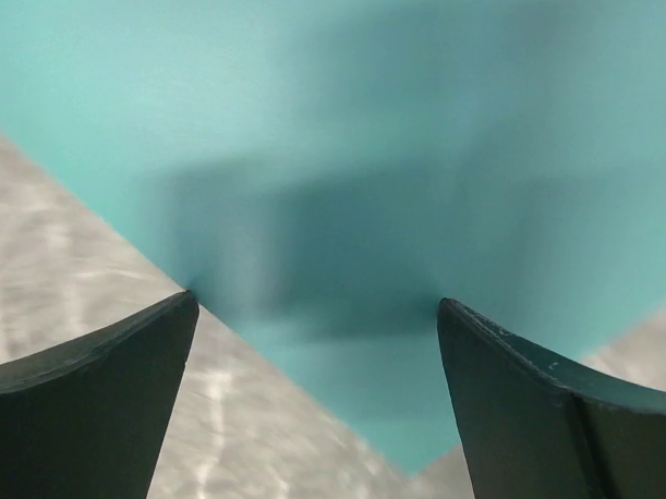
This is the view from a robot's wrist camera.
the surface at (157,128) to the surface at (640,352) straight line ... 205 mm
the surface at (148,304) observed depth ... 181 mm
farther target (the surface at (652,182), the surface at (46,402)) ... the surface at (652,182)
the surface at (597,272) depth estimate ... 156 mm
the surface at (597,272) ↔ the surface at (46,402) distance ... 170 mm
deeper of the surface at (157,128) and the surface at (640,352) ... the surface at (640,352)
depth at the surface at (453,31) ... 129 mm
